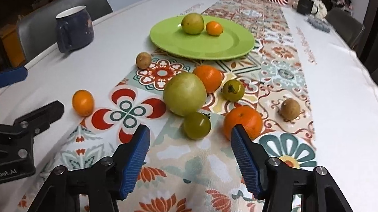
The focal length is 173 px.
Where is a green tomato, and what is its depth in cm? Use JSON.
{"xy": [197, 125], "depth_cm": 17.1}
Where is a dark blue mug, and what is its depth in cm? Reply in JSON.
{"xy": [75, 28], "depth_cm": 29.5}
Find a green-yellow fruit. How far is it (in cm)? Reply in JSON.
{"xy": [193, 24], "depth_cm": 34.5}
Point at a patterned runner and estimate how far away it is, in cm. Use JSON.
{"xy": [196, 168], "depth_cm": 15.4}
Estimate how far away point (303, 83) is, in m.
0.27
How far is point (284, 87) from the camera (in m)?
0.26
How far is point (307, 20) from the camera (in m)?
0.61
